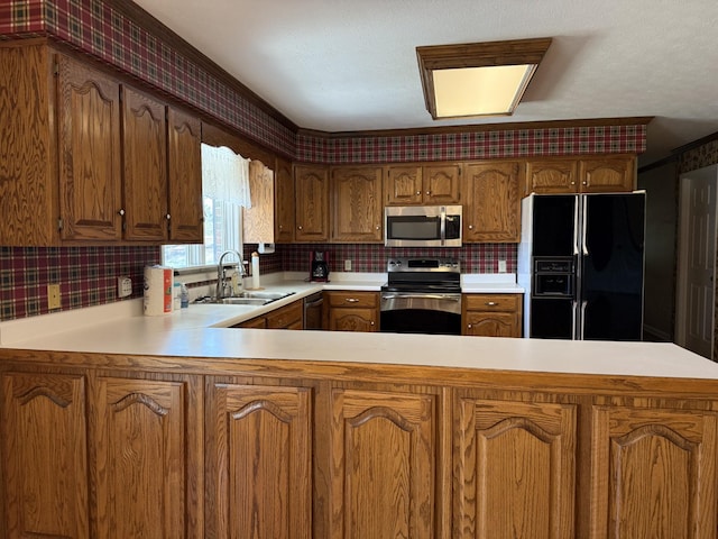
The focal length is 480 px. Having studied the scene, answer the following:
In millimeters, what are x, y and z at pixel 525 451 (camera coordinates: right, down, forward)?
(503, 551, 1455)

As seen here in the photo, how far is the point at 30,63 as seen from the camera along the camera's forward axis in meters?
1.72

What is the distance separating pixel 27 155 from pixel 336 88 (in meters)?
1.99

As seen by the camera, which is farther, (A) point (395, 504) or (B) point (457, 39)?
(B) point (457, 39)

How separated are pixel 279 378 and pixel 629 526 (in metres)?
1.14

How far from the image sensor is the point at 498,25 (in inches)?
90.0

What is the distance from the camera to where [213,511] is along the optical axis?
1.66 m

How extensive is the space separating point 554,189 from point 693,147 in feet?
6.83

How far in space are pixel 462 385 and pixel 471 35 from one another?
5.88 feet

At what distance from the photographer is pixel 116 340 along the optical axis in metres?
1.89

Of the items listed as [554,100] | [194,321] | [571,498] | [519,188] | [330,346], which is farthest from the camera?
[519,188]

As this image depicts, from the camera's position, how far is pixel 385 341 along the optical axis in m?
1.80

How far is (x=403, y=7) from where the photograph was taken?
2.13m

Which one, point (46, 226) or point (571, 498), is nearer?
point (571, 498)

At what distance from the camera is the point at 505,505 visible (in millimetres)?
1472

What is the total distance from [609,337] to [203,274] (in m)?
3.13

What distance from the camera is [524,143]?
13.9ft

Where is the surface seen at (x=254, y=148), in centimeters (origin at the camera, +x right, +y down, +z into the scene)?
(-78, -90, 360)

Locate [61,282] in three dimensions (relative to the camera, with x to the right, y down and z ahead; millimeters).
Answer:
(-1306, 57, 2113)

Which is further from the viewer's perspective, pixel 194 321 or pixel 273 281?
pixel 273 281

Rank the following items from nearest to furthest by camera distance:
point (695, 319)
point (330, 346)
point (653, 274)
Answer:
1. point (330, 346)
2. point (695, 319)
3. point (653, 274)

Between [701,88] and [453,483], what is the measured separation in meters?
3.19

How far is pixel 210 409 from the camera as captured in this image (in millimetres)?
1643
